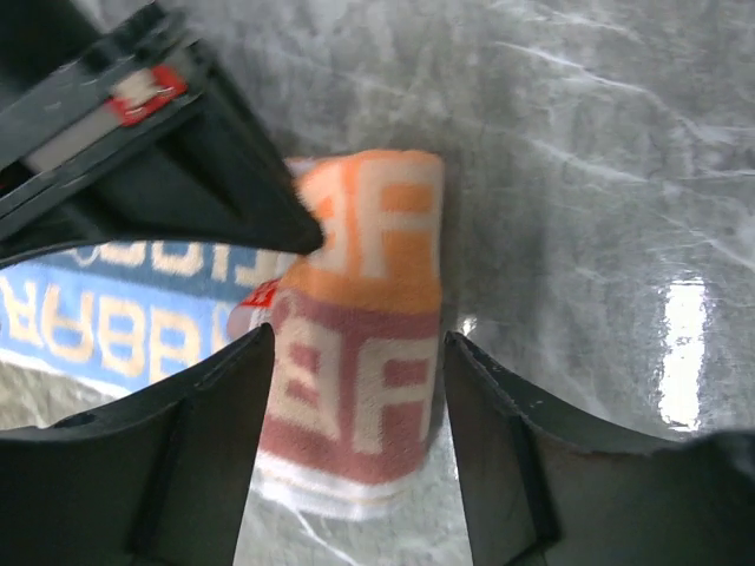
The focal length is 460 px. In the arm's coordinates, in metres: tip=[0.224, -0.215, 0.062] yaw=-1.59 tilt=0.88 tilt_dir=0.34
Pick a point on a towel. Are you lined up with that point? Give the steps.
Towel: pixel (352, 311)
Spot straight below the gripper: (377, 333)
Offset right in the picture: about -0.009 m
Offset up in the picture: about 0.007 m
Picture right, in the arm's axes = (cos(yaw), sin(yaw)) = (cos(-1.59), sin(-1.59)) = (-0.019, -1.000)
Picture up, in the arm's axes = (-sin(yaw), cos(yaw)) = (1.000, -0.019)
Move = offset right * picture right + offset up * picture up = -0.009 * (-0.019, -1.000) + 0.007 * (1.000, -0.019) = (0.007, 0.009) m
Goal = tip + move = (0.224, -0.215) + (0.007, 0.009) = (0.231, -0.206) m
Length of the move = sqrt(0.007^2 + 0.009^2) = 0.011 m
Lined up (within 0.02 m)? 0.011 < 0.02, so yes
